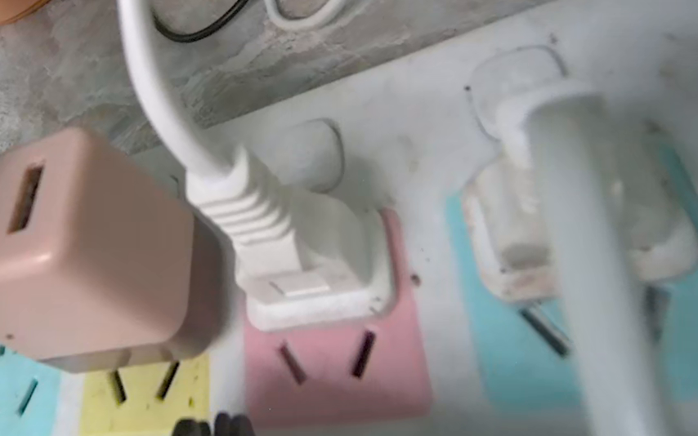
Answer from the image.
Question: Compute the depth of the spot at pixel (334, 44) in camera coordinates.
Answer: 6.9 inches

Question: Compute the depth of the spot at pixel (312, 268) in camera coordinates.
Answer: 3.9 inches

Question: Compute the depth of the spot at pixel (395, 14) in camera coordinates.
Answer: 6.7 inches

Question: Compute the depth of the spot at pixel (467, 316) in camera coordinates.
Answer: 4.2 inches

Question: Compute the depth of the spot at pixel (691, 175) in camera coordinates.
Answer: 4.0 inches

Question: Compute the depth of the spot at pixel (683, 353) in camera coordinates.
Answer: 3.8 inches

